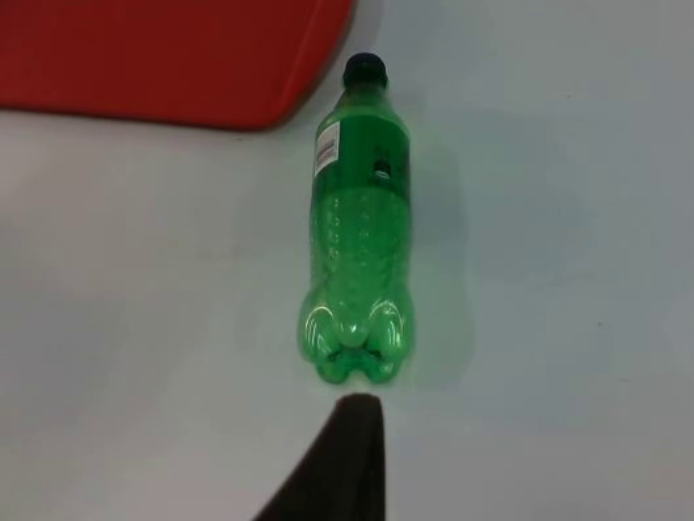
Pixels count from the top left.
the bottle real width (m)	0.06
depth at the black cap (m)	0.55
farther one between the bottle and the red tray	red tray
